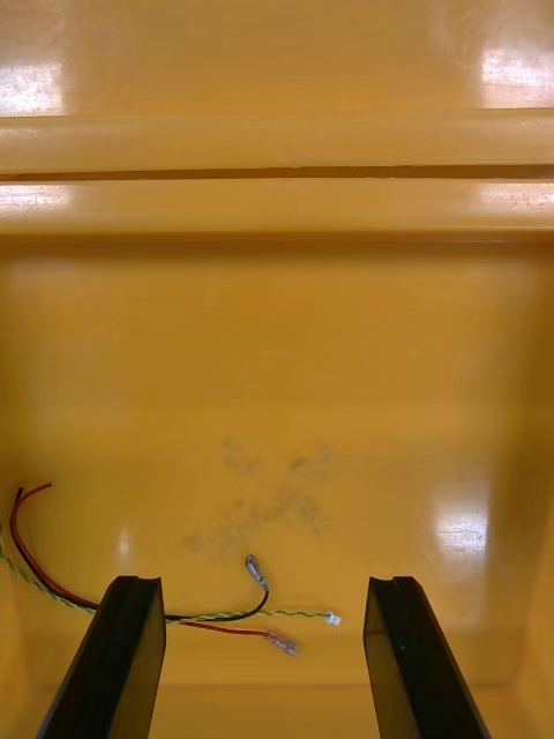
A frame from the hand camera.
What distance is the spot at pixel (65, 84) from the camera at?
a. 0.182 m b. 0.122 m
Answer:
a
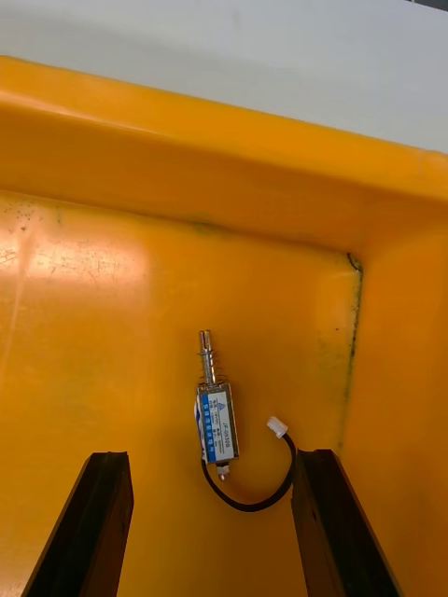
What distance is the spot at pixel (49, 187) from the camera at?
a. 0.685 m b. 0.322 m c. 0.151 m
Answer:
c
